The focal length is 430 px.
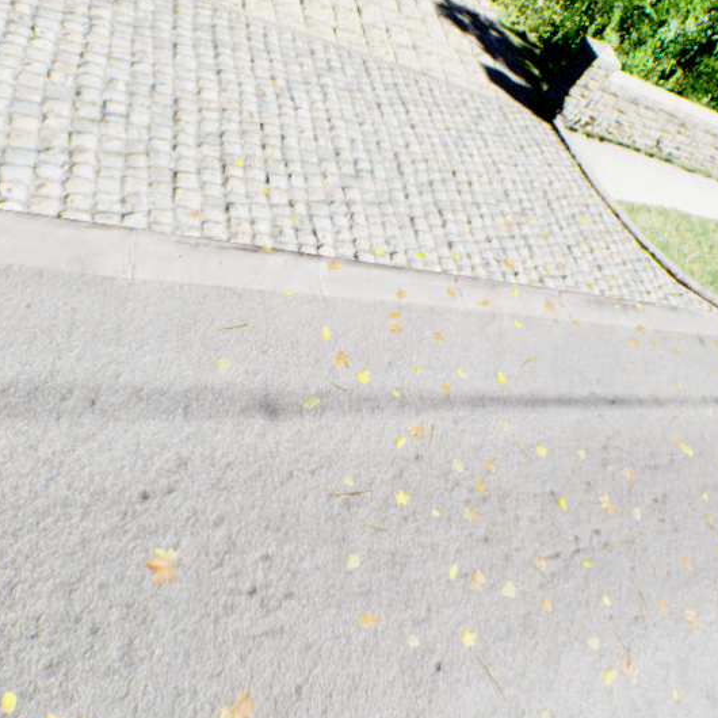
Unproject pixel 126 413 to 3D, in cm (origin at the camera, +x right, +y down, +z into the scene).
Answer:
(-132, 31, 240)

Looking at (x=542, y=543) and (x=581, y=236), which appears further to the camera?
(x=581, y=236)

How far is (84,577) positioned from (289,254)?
2.44 m

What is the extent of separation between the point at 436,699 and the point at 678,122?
339 inches

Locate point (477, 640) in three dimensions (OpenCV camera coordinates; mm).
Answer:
(714, 1708, 2655)

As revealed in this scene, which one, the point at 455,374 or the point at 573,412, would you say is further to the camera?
the point at 573,412

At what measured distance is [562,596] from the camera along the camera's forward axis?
3.03 meters

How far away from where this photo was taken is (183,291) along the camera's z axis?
2877 millimetres

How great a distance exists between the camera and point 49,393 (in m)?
2.28

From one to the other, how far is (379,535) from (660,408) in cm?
345

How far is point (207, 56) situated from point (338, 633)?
4.87m

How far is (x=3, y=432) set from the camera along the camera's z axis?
83.3 inches

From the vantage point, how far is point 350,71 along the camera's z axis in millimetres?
5010

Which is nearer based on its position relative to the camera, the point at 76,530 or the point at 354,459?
the point at 76,530

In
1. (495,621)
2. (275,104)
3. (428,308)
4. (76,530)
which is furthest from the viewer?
(275,104)

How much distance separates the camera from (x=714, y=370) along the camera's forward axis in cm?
525

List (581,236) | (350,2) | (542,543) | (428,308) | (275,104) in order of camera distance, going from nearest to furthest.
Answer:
1. (542,543)
2. (428,308)
3. (275,104)
4. (581,236)
5. (350,2)

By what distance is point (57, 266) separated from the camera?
2.60m

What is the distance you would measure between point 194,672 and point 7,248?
2584 mm

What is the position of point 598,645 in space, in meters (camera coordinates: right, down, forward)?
(1.60, 1.93, 2.98)

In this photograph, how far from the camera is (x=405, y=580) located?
104 inches

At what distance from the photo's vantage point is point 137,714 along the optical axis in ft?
6.15

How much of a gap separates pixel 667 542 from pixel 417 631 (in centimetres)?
247
